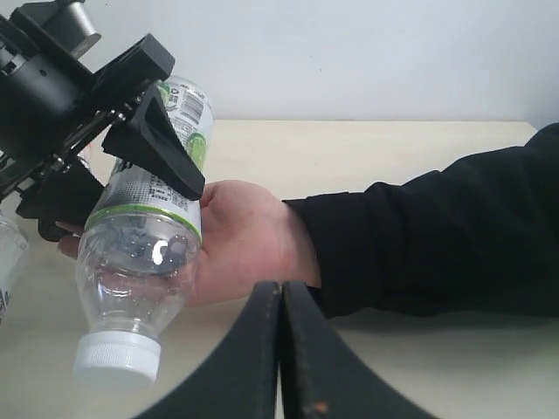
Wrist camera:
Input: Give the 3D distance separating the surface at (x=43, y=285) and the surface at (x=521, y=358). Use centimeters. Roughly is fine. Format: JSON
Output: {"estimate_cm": 39}
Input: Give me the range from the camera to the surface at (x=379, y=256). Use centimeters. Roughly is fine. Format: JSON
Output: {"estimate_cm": 29}
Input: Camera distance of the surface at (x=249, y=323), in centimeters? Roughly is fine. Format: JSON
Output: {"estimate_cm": 9}
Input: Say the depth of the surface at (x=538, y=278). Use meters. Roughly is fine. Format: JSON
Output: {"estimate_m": 0.28}
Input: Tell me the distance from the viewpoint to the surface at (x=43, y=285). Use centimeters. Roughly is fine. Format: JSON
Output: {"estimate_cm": 37}
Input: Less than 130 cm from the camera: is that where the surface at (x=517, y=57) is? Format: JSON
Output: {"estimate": true}
